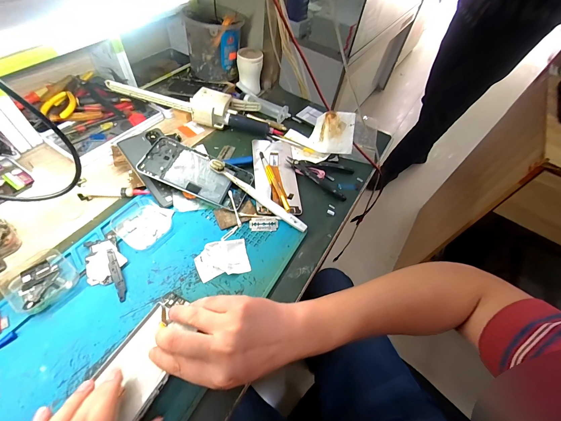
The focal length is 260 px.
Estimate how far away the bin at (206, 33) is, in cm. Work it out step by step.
Edges: (206, 3), (207, 81)
True size ≈ 17.1 cm
Size in the image = sqrt((207 - 206)^2 + (81 - 3)^2) = 78 px
Distance = focal length * true size / size in the image = 260 * 17.1 / 78 = 57.0 cm
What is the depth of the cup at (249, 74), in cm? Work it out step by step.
Edges: (250, 48), (247, 92)
True size ≈ 9.6 cm
Size in the image = sqrt((250 - 247)^2 + (92 - 48)^2) = 44 px
Distance = focal length * true size / size in the image = 260 * 9.6 / 44 = 56.7 cm
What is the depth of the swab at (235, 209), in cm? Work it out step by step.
Edges: (229, 190), (240, 227)
True size ≈ 5.9 cm
Size in the image = sqrt((240 - 229)^2 + (227 - 190)^2) = 39 px
Distance = focal length * true size / size in the image = 260 * 5.9 / 39 = 39.3 cm
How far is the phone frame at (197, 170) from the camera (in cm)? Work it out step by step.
Edges: (147, 152), (245, 194)
True size ≈ 17.2 cm
Size in the image = sqrt((245 - 147)^2 + (194 - 152)^2) = 107 px
Distance = focal length * true size / size in the image = 260 * 17.2 / 107 = 41.8 cm
